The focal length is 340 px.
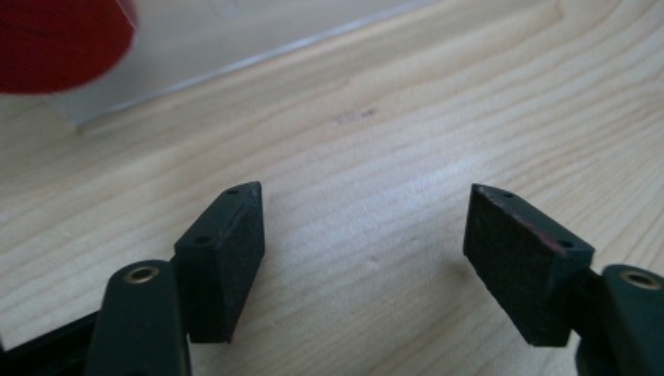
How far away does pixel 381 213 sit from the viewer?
0.17 meters

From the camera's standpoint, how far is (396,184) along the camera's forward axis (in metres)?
0.17

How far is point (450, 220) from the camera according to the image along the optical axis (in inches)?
6.67

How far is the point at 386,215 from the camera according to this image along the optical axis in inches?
6.54

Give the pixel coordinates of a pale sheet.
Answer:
[237,32]

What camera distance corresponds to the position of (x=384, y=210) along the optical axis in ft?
0.55
